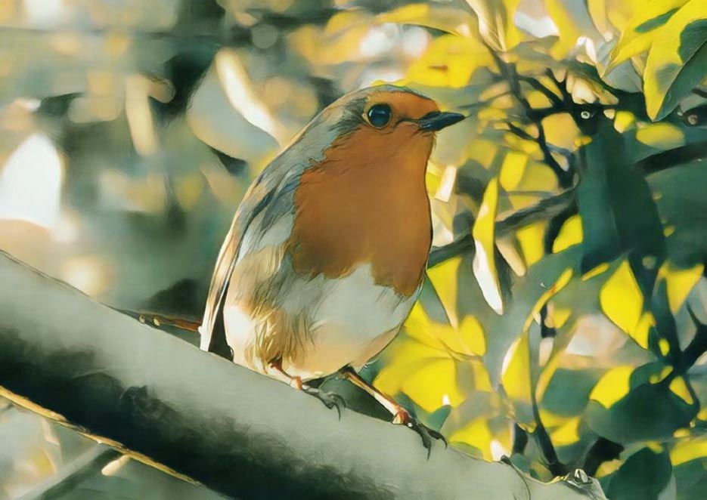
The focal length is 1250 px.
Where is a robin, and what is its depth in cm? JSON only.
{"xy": [330, 245], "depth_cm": 37.1}
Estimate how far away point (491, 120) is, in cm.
40.8
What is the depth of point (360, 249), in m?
0.373
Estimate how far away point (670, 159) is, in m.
0.414
